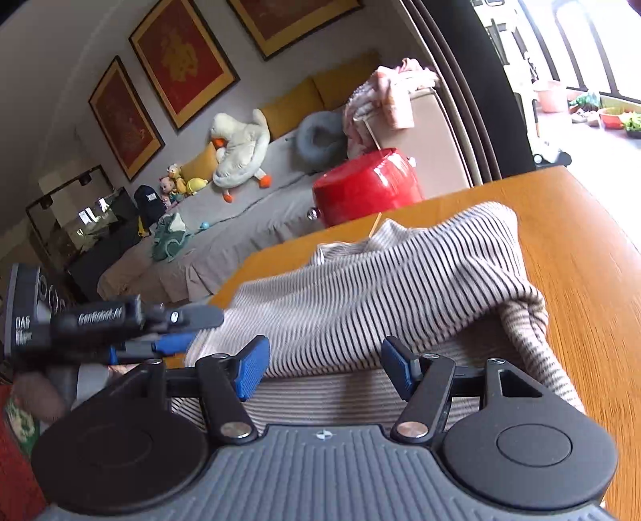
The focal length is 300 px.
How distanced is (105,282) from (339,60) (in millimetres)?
2314

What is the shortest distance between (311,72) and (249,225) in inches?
39.69

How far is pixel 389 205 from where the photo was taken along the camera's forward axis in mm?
617

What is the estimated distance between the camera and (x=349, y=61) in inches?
53.19

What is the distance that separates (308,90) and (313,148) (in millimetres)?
410

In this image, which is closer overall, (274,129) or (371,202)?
(371,202)

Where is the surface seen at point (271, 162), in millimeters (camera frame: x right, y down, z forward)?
(-300, -624, 1622)

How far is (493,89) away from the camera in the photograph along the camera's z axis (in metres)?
0.963

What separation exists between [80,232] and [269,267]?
295.5 centimetres

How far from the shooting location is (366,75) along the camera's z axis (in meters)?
1.347

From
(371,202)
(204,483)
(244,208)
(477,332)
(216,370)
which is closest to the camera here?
(204,483)

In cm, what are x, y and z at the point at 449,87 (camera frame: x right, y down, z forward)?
(43.0, -63.0, 81.7)

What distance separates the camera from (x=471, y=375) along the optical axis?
0.080m

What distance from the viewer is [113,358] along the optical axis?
20.2cm

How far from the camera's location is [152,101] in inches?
71.75

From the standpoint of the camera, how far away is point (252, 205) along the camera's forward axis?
1739 mm

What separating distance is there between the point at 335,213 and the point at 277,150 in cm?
112.1

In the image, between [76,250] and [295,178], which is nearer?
[295,178]

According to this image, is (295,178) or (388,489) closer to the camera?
(388,489)

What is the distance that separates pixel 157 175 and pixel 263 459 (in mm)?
2753

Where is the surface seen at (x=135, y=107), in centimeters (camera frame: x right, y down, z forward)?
(-159.4, -139.2, 187.4)

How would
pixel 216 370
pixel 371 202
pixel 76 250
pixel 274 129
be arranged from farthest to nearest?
pixel 76 250 > pixel 274 129 > pixel 371 202 > pixel 216 370

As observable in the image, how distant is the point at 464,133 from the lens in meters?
0.860
